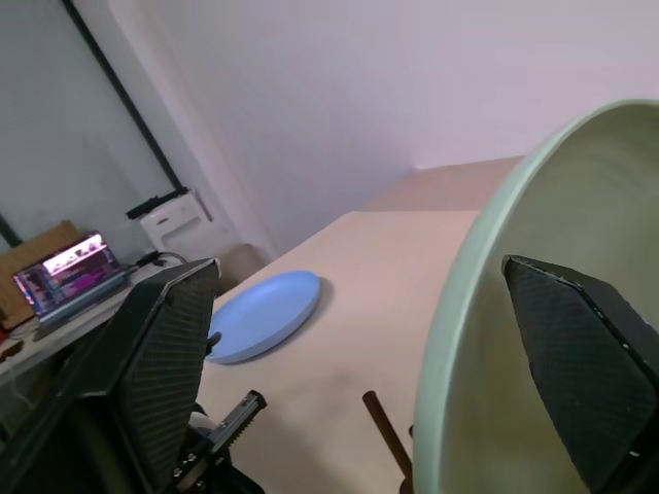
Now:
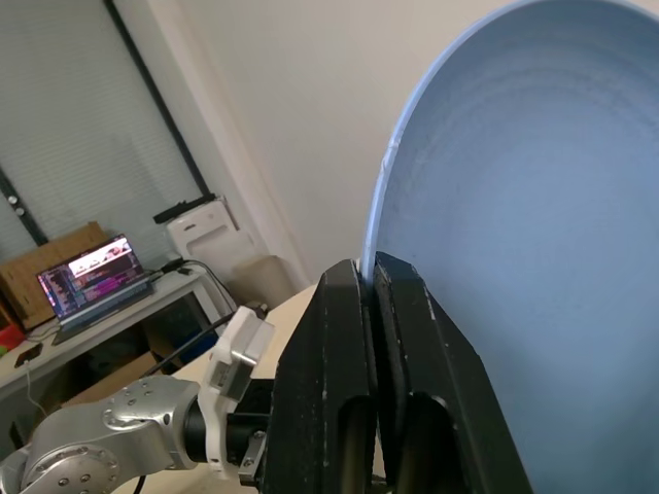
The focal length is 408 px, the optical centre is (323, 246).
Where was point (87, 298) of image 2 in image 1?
[64, 295]
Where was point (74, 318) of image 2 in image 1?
[53, 314]
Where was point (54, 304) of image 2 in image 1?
[32, 302]
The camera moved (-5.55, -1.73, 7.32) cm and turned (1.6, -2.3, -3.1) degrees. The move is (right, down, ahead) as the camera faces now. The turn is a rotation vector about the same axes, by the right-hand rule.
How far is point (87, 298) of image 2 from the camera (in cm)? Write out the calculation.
Match in image 1: (64, 295)
Lens distortion: small
Without the rotation = (64, 295) rotated by (-1.6, 2.3, 3.1) degrees = (83, 292)
Disparity in y = 292 - 298 = -6 px, too small to triangulate
Depth by eye ~ 148.6 cm
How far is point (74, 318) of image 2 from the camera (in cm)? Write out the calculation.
Match in image 1: (53, 314)
Lens distortion: small
Without the rotation = (53, 314) rotated by (-1.6, 2.3, 3.1) degrees = (71, 310)
Disparity in y = 310 - 318 = -8 px, too small to triangulate
Depth by eye ~ 140.2 cm
